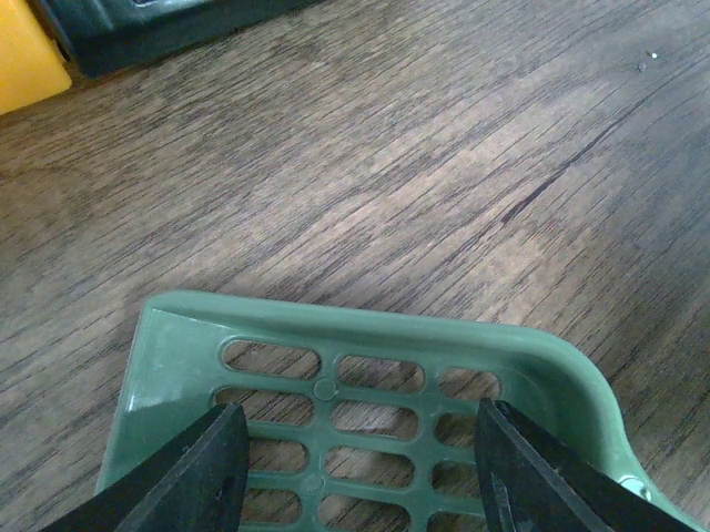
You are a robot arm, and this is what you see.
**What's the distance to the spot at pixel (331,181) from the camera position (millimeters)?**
Roughly 119 millimeters

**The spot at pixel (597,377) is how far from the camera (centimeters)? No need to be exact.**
Roughly 8 centimeters

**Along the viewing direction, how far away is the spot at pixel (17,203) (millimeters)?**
Roughly 104 millimeters

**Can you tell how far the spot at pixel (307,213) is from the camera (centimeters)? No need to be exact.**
Roughly 12 centimeters

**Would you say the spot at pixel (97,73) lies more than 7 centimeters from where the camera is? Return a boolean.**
True

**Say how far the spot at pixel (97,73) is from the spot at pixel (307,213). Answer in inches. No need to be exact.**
Roughly 2 inches

